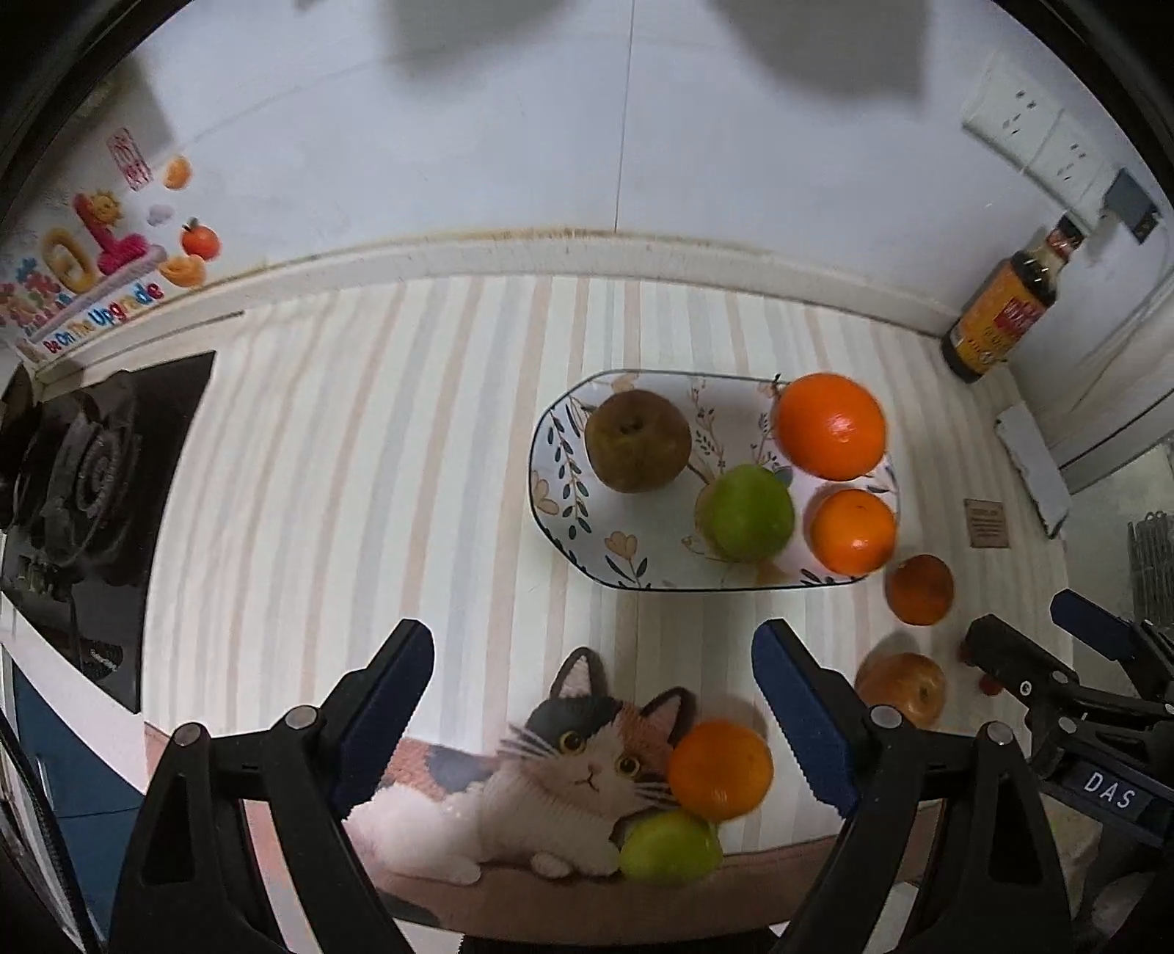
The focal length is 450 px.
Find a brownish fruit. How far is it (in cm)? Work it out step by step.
Position in the image: (637, 439)
Edges: (585, 441), (691, 441)
Size in the image = 691 - 585 = 106 px
True size ≈ 6.5 cm
Depth = focal length · true size / size in the image = 450 · 6.5 / 106 = 27.6 cm
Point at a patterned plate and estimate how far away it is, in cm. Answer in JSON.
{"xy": [629, 541], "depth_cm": 29.5}
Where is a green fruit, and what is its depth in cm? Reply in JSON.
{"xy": [674, 846], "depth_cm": 19.7}
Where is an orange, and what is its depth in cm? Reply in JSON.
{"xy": [829, 425], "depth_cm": 26.2}
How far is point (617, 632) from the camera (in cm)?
28.3
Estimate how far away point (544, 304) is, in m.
0.376
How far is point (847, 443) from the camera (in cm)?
25.9
